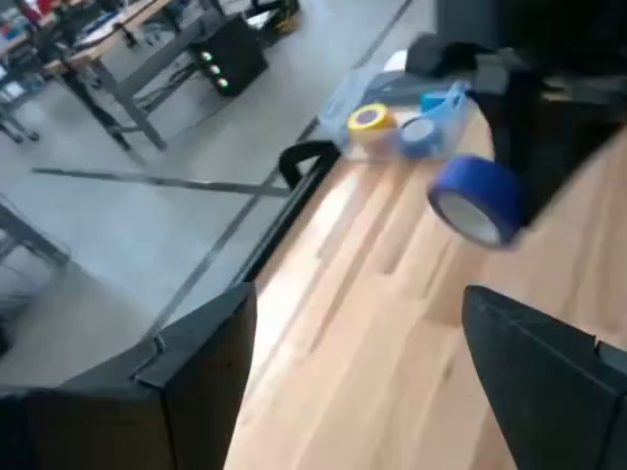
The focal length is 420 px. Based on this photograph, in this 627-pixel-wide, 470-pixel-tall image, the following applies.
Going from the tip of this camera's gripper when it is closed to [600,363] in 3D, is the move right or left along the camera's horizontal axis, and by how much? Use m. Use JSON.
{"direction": "right", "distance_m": 0.032}

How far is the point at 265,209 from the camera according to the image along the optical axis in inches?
88.59

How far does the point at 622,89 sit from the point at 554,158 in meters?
0.043

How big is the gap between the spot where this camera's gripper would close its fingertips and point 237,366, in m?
0.036

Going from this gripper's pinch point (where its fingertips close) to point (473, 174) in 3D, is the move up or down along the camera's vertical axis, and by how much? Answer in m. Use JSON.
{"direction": "up", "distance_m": 0.054}

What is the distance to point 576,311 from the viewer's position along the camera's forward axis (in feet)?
1.166

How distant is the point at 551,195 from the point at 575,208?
24.2 centimetres

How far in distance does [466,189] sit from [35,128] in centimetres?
617.7

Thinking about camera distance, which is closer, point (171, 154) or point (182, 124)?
point (171, 154)

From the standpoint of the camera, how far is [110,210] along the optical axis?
9.994 feet

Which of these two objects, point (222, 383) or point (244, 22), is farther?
point (244, 22)

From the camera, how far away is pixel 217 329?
7.9cm

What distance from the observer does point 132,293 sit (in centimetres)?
223.7

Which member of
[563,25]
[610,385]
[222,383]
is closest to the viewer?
[610,385]

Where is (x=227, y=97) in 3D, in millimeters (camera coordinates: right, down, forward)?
(-719, -1159, 3585)

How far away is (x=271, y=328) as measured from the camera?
49.4 cm

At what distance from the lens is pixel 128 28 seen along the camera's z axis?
9.967 ft

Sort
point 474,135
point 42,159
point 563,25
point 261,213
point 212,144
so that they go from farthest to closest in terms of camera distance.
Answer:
point 42,159 > point 212,144 > point 261,213 > point 474,135 > point 563,25

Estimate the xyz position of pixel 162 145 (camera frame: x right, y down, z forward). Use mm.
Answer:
(-1221, -724, 3459)

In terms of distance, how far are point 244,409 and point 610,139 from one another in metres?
0.389

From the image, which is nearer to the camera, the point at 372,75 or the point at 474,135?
the point at 474,135

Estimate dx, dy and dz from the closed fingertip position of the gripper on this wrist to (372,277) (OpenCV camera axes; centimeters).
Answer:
(5.5, 2.8, 37.1)

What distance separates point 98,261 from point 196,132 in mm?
1303

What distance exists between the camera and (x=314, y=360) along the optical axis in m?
0.437

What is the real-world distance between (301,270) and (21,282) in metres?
2.808

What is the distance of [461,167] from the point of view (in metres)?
0.243

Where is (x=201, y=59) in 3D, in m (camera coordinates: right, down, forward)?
(-0.888, -1.398, 3.391)
